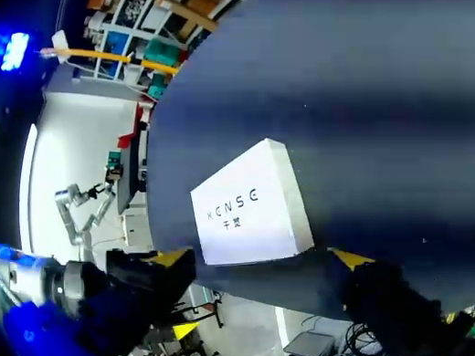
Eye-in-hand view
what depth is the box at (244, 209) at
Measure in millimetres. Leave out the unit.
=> 258
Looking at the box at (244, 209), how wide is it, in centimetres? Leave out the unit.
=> 14.8
